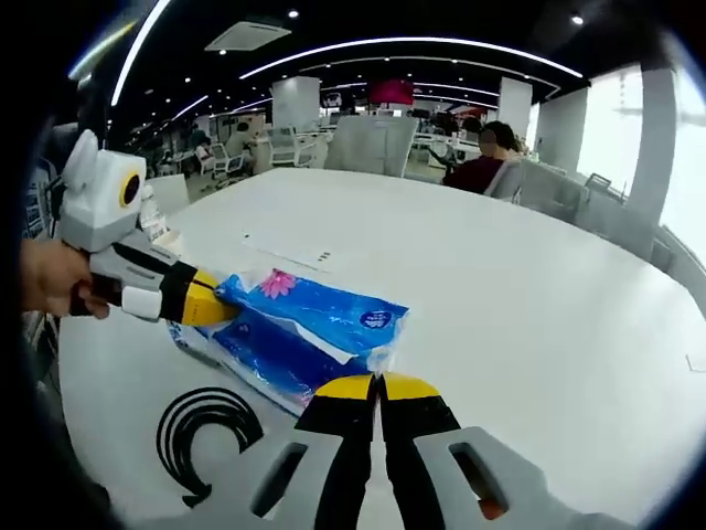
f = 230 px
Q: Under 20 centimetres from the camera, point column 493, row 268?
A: no
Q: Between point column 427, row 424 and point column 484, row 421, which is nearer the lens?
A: point column 427, row 424
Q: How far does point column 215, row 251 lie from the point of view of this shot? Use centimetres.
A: 41.1
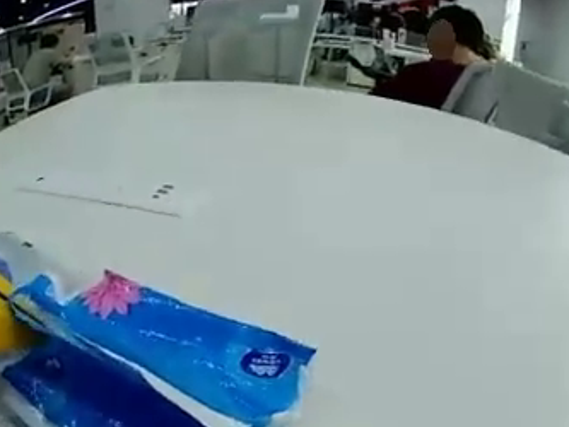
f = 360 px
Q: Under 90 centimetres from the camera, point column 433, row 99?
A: no
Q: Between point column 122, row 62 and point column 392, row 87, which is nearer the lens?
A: point column 392, row 87
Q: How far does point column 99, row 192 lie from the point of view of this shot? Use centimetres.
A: 35.4
